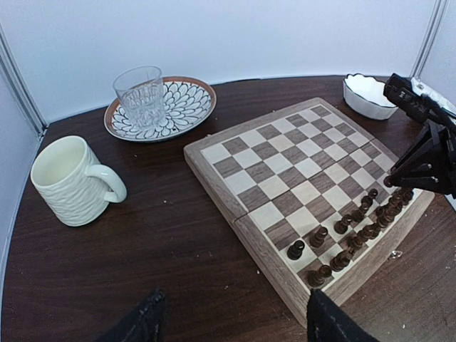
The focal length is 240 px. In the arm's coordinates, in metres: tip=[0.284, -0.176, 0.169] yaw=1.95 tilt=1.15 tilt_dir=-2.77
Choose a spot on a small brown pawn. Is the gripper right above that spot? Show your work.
Small brown pawn: at (315, 277)
Where the gripper would land: (234, 331)
Error right in the picture ≈ 0.081 m
Error up in the picture ≈ 0.049 m
Picture right, in the arm's axes = (cos(yaw), sin(yaw)) = (cos(1.95), sin(1.95)) = (-0.370, 0.929)
Picture up, in the arm's axes = (-sin(yaw), cos(yaw)) = (-0.929, -0.370)
Move = error right * picture right + error up * picture up = 0.081 * (-0.370, 0.929) + 0.049 * (-0.929, -0.370) = (-0.075, 0.057) m
New position = tip + move = (0.284, -0.176) + (-0.075, 0.057) = (0.209, -0.119) m
Length of the move = sqrt((-0.075)^2 + 0.057^2) = 0.094 m
Lined up (within 0.02 m)? 0.094 >= 0.02, so no
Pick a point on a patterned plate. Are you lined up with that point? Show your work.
Patterned plate: at (190, 99)
Where the gripper would land: (234, 331)
Error right in the picture ≈ -0.090 m
Error up in the picture ≈ 0.390 m
Picture right, in the arm's axes = (cos(yaw), sin(yaw)) = (cos(1.95), sin(1.95)) = (-0.370, 0.929)
Picture up, in the arm's axes = (-sin(yaw), cos(yaw)) = (-0.929, -0.370)
Move = error right * picture right + error up * picture up = -0.090 * (-0.370, 0.929) + 0.390 * (-0.929, -0.370) = (-0.329, -0.228) m
New position = tip + move = (0.284, -0.176) + (-0.329, -0.228) = (-0.045, -0.404) m
Length of the move = sqrt((-0.329)^2 + (-0.228)^2) = 0.400 m
Lined up (within 0.02 m)? 0.400 >= 0.02, so no
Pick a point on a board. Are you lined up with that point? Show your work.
Board: at (286, 172)
Where the gripper would land: (234, 331)
Error right in the picture ≈ 0.066 m
Error up in the picture ≈ 0.191 m
Picture right, in the arm's axes = (cos(yaw), sin(yaw)) = (cos(1.95), sin(1.95)) = (-0.370, 0.929)
Picture up, in the arm's axes = (-sin(yaw), cos(yaw)) = (-0.929, -0.370)
Move = error right * picture right + error up * picture up = 0.066 * (-0.370, 0.929) + 0.191 * (-0.929, -0.370) = (-0.202, -0.009) m
New position = tip + move = (0.284, -0.176) + (-0.202, -0.009) = (0.082, -0.185) m
Length of the move = sqrt((-0.202)^2 + (-0.009)^2) = 0.202 m
Lined up (within 0.02 m)? 0.202 >= 0.02, so no
